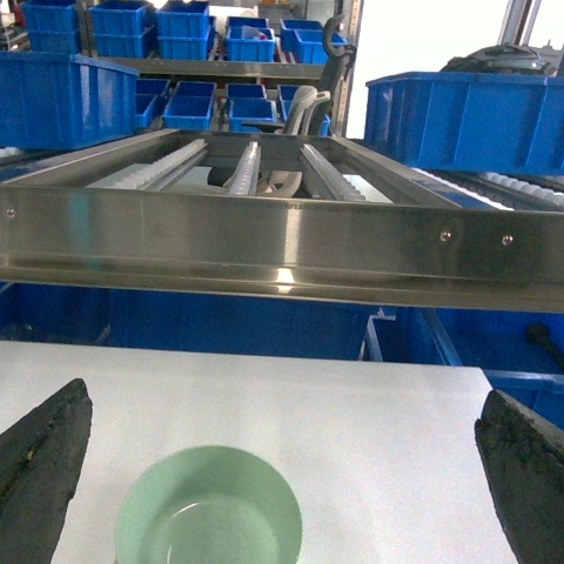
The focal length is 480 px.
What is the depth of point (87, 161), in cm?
78.4
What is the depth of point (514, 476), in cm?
8.8
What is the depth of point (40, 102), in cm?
86.9
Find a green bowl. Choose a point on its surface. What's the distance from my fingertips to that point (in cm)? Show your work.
Where the fingertips would meet: pixel (281, 402), depth ≈ 10.1 cm
Green bowl: pixel (208, 504), depth ≈ 35.4 cm
Forward = object depth − fingertip depth = 35.4 − 10.1 = 25.3 cm
Right of the fingertips ≈ -3.2 cm
Down from the fingertips ≈ 13.4 cm
Total distance = √(forward² + right² + down²) = √(25.3² + (-3.2)² + 13.4²) = 28.8 cm
